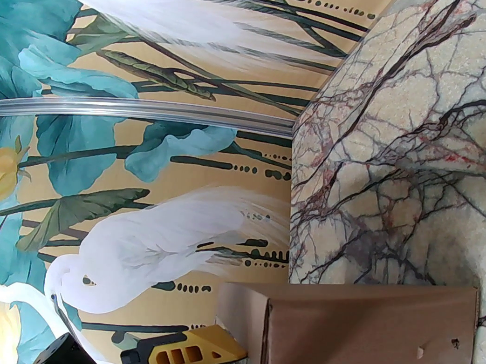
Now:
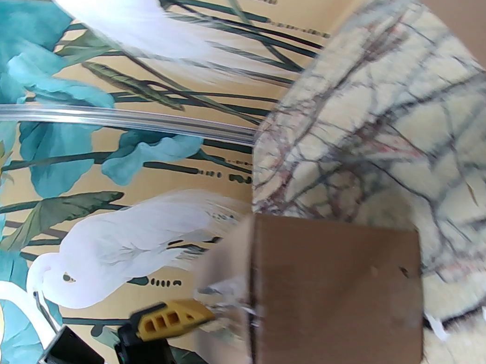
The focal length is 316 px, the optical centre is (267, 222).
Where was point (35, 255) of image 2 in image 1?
[53, 256]
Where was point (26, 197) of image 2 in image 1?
[44, 194]
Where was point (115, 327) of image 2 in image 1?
[138, 334]
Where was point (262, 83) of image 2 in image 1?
[300, 70]
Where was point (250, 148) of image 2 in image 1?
[289, 141]
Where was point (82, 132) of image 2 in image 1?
[104, 125]
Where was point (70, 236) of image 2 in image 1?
[90, 237]
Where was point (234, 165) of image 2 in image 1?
[271, 160]
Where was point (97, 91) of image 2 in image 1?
[118, 81]
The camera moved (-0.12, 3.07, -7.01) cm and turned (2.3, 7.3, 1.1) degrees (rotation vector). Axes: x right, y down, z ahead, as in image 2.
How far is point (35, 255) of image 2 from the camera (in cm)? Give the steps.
Match in image 1: (53, 256)
Lens distortion: too large to triangulate
Estimated depth ≈ 58.1 cm
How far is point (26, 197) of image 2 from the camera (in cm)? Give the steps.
Match in image 1: (44, 194)
Lens distortion: too large to triangulate
Estimated depth ≈ 59.4 cm
